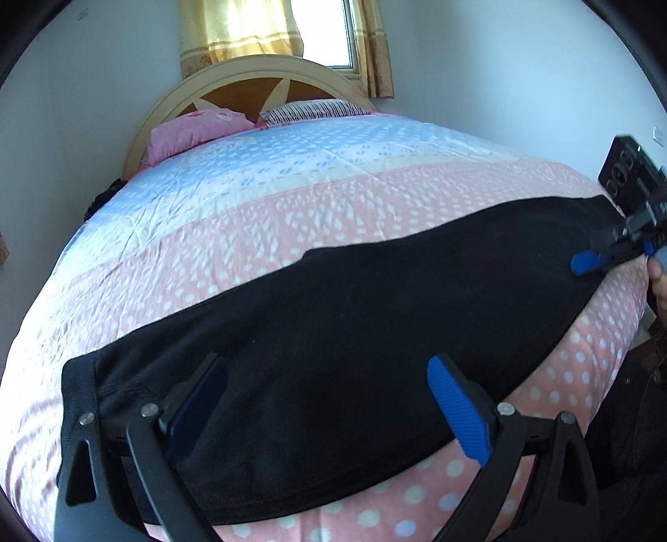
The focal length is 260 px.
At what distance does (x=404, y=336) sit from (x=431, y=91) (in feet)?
8.152

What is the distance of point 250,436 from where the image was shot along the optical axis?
11.2cm

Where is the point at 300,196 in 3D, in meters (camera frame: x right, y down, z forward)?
(-0.037, -0.124, 0.346)

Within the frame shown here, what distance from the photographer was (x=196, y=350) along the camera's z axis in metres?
0.151

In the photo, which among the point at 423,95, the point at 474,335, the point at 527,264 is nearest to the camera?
the point at 474,335

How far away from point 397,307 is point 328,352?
57 millimetres

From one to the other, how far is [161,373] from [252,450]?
0.259 feet

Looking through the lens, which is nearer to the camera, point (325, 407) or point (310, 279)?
point (325, 407)

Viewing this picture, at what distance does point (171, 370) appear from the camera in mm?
137

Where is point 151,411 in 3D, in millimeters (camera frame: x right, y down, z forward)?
(-56, 41, 60)

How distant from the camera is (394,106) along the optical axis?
5.608ft

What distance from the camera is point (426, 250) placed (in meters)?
0.209

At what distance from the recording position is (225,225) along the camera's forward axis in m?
0.308

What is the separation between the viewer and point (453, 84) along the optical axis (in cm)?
138.3

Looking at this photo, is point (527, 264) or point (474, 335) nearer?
point (474, 335)

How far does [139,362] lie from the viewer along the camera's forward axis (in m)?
0.138

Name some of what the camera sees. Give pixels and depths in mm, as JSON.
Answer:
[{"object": "pink dotted bedspread", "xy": [291, 208], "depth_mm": 320}, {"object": "rounded wooden headboard", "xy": [249, 84], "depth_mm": 1255}, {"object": "pink pillow", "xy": [195, 129], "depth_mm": 1011}, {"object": "striped pillow", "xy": [313, 111], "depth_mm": 1265}]

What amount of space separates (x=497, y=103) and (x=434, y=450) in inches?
78.51
